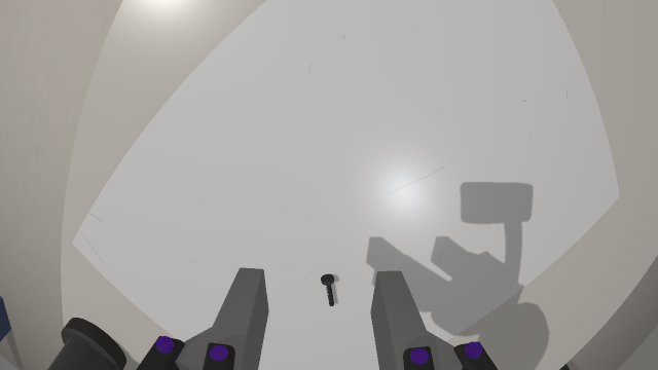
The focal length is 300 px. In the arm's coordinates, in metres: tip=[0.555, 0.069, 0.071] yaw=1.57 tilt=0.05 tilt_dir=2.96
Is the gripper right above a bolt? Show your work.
Bolt: at (328, 281)
Going straight down, the gripper lands at: (320, 191)
Offset right in the image ~ 0.007 m
Offset up in the image ~ -0.065 m
Image right, in the arm's axes = (cos(yaw), sin(yaw)) = (cos(1.57), sin(1.57)) = (0.001, 1.000)
Image up, in the arm's axes = (-sin(yaw), cos(yaw)) = (-1.000, 0.001)
Move = offset right * image right + offset up * image up = 0.007 * (0.001, 1.000) + (-0.065) * (-1.000, 0.001) = (0.065, 0.007) m
Target = tip + move = (0.555, 0.069) + (0.065, 0.007) = (0.620, 0.076) m
Distance to move = sqrt(0.065**2 + 0.007**2) = 0.065 m
Lined up (within 0.02 m)? 0.065 >= 0.02, so no
